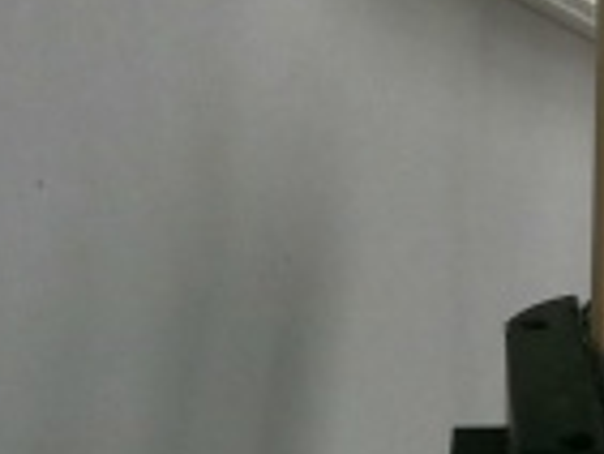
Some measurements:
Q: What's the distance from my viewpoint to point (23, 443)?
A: Point (23, 443) appears at a camera distance of 11.2 cm.
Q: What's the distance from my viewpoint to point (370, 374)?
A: Point (370, 374) appears at a camera distance of 13.7 cm.
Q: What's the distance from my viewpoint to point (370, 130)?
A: Point (370, 130) appears at a camera distance of 13.9 cm.
